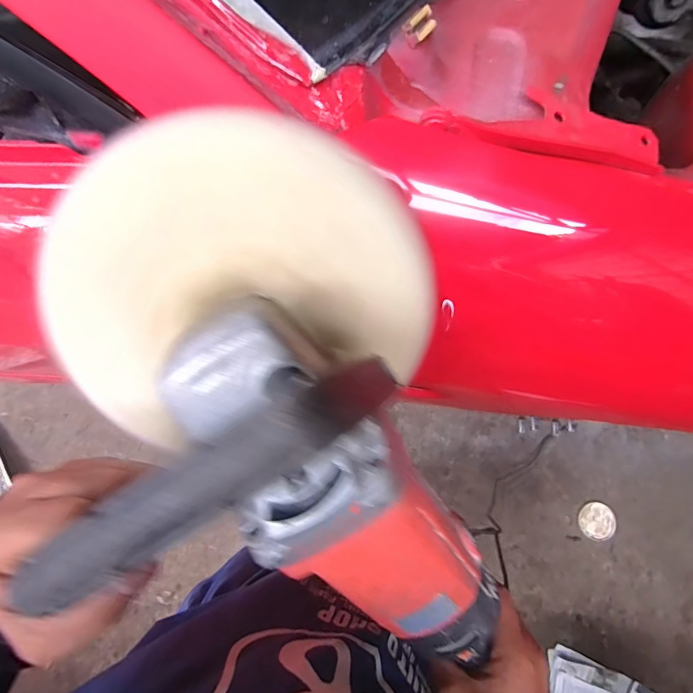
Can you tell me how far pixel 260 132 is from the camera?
0.205 meters

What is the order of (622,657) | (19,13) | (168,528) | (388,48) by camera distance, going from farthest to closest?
(622,657) > (388,48) > (19,13) > (168,528)

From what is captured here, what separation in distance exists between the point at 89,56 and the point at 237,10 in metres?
0.079

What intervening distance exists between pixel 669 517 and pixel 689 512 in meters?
0.063

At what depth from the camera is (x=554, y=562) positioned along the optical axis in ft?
4.028

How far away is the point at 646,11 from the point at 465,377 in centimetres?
107.7

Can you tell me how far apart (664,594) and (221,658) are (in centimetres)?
149.1

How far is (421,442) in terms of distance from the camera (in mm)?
1337

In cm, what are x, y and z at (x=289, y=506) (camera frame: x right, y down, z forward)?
(-2.7, 7.6, 19.4)

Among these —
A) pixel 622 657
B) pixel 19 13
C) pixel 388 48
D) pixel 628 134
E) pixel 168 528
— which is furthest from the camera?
pixel 622 657

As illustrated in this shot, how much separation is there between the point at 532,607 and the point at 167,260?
55.65 inches

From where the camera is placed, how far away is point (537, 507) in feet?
4.082

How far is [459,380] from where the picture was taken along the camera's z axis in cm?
137.0

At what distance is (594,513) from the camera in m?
1.251

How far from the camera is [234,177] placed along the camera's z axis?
213 millimetres

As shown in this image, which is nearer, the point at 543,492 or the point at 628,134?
the point at 628,134

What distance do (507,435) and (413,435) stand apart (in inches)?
11.73

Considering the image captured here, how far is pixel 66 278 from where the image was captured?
0.225 meters

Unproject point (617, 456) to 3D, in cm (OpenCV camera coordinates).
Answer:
(86.3, 35.0, 130.1)

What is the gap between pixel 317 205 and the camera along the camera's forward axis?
22.4 cm

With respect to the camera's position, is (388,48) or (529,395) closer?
(388,48)

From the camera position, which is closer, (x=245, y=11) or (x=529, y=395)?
(x=245, y=11)

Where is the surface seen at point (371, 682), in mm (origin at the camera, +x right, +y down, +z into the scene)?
(16, 213, 259)
